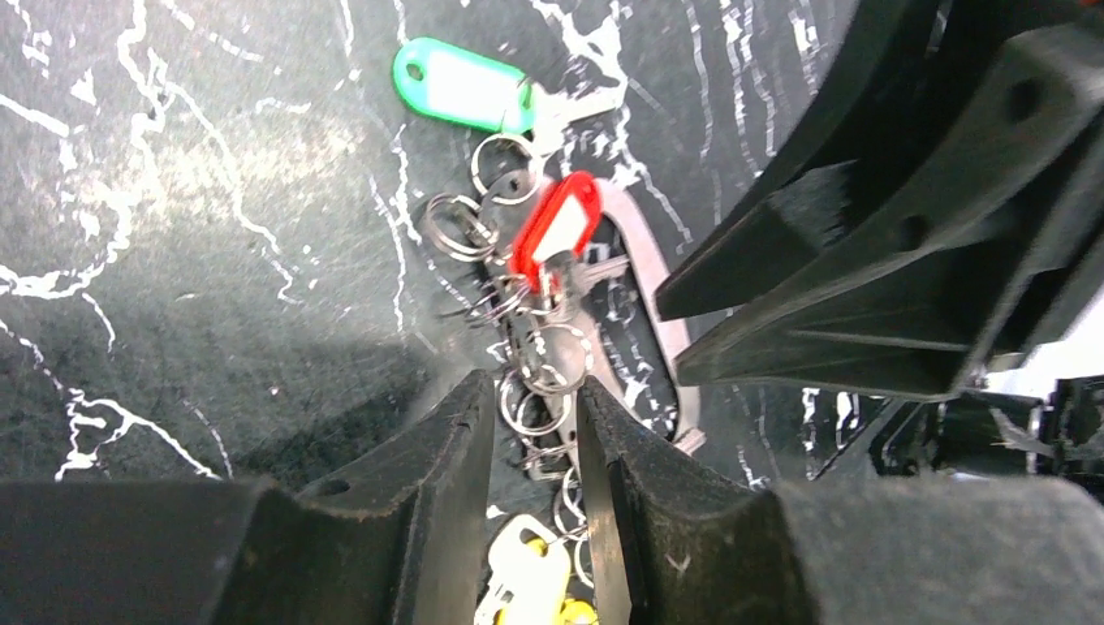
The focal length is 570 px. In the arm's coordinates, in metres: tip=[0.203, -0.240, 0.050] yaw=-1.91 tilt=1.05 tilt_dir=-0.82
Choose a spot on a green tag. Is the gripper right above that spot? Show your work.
Green tag: pixel (461, 87)
Where the gripper would land: (461, 374)
Offset right in the image ≈ -0.002 m
Offset up in the image ≈ 0.089 m
Image right, in the arm's axes = (cos(yaw), sin(yaw)) = (cos(-1.91), sin(-1.91)) = (-0.333, -0.943)
Image up, in the arm's axes = (-sin(yaw), cos(yaw)) = (0.943, -0.333)
Move = offset right * image right + offset up * image up = -0.002 * (-0.333, -0.943) + 0.089 * (0.943, -0.333) = (0.085, -0.028) m
Goal = tip + move = (0.203, -0.240) + (0.085, -0.028) = (0.288, -0.268) m
Length of the move = sqrt(0.085^2 + (-0.028)^2) = 0.089 m
Lined up (within 0.02 m)? 0.089 >= 0.02, so no
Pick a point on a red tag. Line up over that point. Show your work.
Red tag: pixel (557, 231)
Where the gripper would land: (461, 374)
Offset right in the image ≈ 0.032 m
Offset up in the image ≈ 0.047 m
Image right, in the arm's axes = (cos(yaw), sin(yaw)) = (cos(-1.91), sin(-1.91)) = (-0.333, -0.943)
Image up, in the arm's axes = (-sin(yaw), cos(yaw)) = (0.943, -0.333)
Move = offset right * image right + offset up * image up = 0.032 * (-0.333, -0.943) + 0.047 * (0.943, -0.333) = (0.034, -0.046) m
Goal = tip + move = (0.203, -0.240) + (0.034, -0.046) = (0.237, -0.286) m
Length of the move = sqrt(0.034^2 + (-0.046)^2) = 0.057 m
Lined up already (within 0.02 m)? 0.057 >= 0.02, so no
